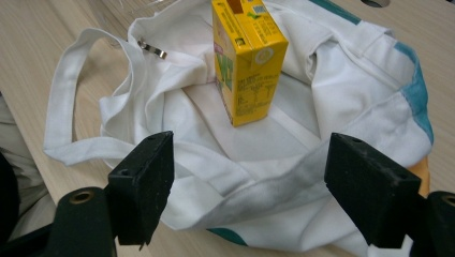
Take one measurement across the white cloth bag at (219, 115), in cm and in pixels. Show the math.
True size ≈ 35.8 cm
Endpoints: (49, 96), (433, 139)
Apparent size = sqrt((433 - 49)^2 + (139 - 96)^2) = 386 px
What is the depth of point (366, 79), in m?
0.225
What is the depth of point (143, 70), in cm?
23.2
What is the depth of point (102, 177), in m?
0.229
